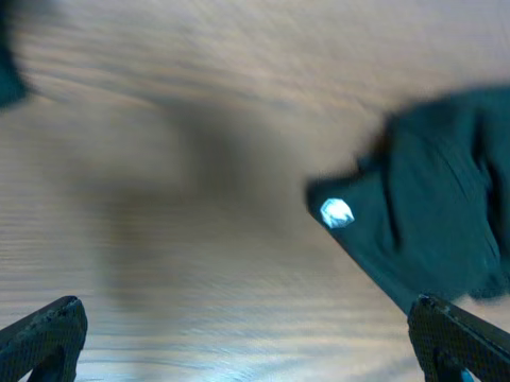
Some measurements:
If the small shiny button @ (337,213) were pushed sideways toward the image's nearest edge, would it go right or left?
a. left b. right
b. right
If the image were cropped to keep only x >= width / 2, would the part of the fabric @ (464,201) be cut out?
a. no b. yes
a. no
